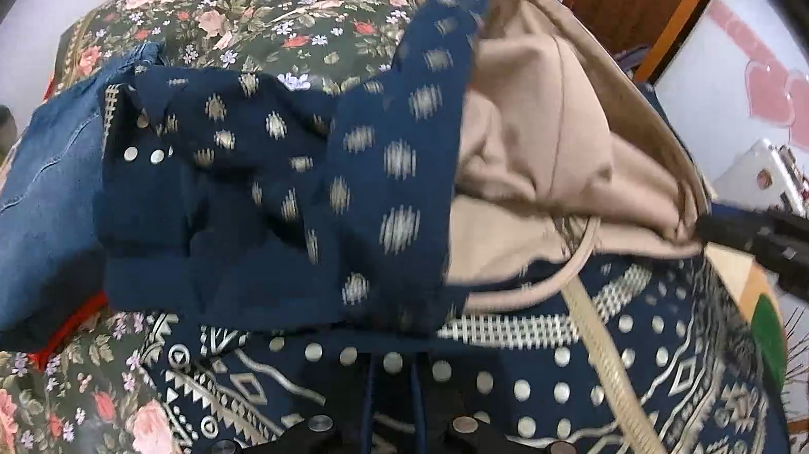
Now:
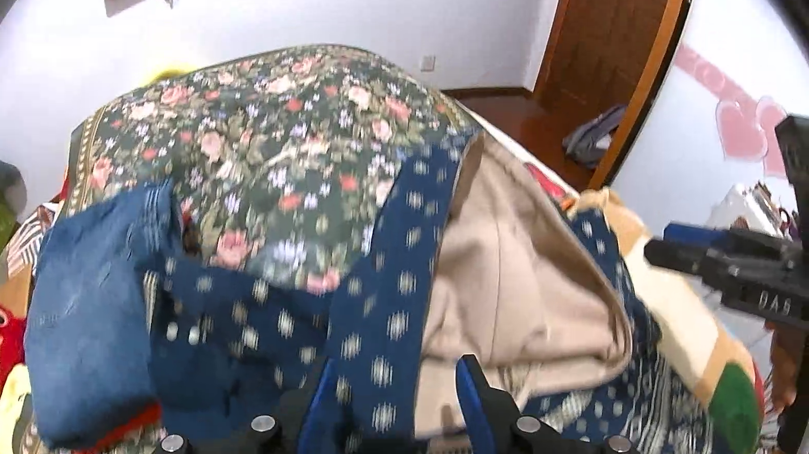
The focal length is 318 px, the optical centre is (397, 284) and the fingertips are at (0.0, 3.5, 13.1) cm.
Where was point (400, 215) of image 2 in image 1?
[434, 11]
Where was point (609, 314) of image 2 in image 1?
[677, 189]
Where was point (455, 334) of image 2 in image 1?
[500, 165]
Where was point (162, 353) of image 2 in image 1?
[117, 188]
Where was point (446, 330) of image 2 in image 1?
[488, 159]
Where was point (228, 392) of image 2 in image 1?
[190, 222]
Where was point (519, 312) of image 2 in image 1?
[585, 140]
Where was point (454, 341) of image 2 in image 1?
[500, 171]
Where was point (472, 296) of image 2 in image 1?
[523, 116]
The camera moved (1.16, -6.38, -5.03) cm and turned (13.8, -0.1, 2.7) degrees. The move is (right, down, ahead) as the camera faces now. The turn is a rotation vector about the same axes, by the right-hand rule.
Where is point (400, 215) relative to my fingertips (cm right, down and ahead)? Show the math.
In image 1: (434, 11)
Lens distortion: too large to triangulate
Depth by eye ~ 20.0 cm
Right of the camera = (x - centre x) * depth / focal length = (400 - 397) * 20.0 / 318 = 0.2 cm
Down from the camera = (y - centre y) * depth / focal length = (215 - 284) * 20.0 / 318 = -4.3 cm
From the fingertips = (right, down, depth) - fingertips = (0.2, -4.3, 20.0) - (0.0, 3.5, 13.1) = (0.2, -7.8, 6.9) cm
Is that point where the fingertips would close? no
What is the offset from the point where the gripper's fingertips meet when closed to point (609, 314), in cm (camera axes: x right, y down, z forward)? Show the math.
In image 1: (677, 189)
Lens distortion: too large to triangulate
Depth by eye ~ 19.6 cm
Right of the camera ~ 15.7 cm
Down from the camera ~ 2.3 cm
From the fingertips = (right, down, depth) - fingertips = (15.7, 2.3, 19.6) - (0.0, 3.5, 13.1) = (15.7, -1.2, 6.5) cm
Is that point where the fingertips would close? no
